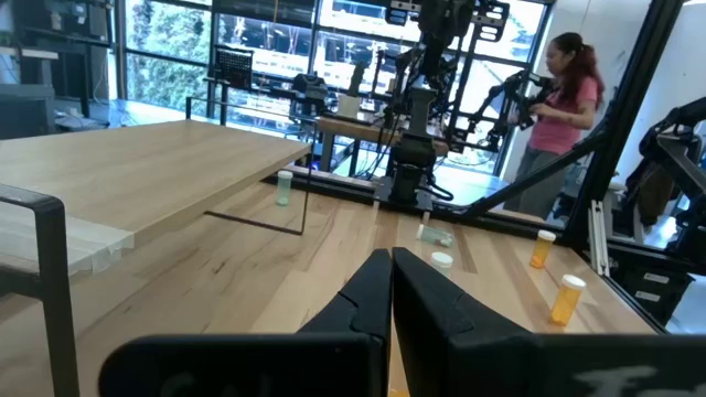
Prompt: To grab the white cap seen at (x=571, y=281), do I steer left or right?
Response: Pretty sure it's right.

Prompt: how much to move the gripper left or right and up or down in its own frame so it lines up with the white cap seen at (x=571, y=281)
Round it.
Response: Move 26 cm to the right and 19 cm down.

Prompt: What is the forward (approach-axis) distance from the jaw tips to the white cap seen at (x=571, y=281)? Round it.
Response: I'd say 29 cm.

